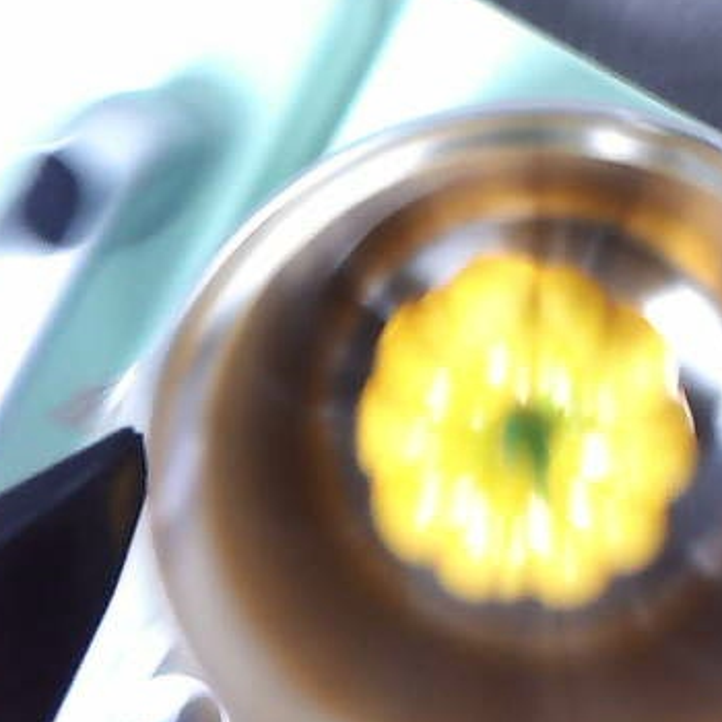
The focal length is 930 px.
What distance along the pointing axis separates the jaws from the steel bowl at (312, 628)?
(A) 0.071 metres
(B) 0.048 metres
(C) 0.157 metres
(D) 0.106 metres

(B) 0.048 metres

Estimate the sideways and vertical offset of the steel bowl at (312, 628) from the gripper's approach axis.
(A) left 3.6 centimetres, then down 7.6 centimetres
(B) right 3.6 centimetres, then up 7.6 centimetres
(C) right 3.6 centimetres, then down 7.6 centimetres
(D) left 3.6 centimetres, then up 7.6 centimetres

(A) left 3.6 centimetres, then down 7.6 centimetres

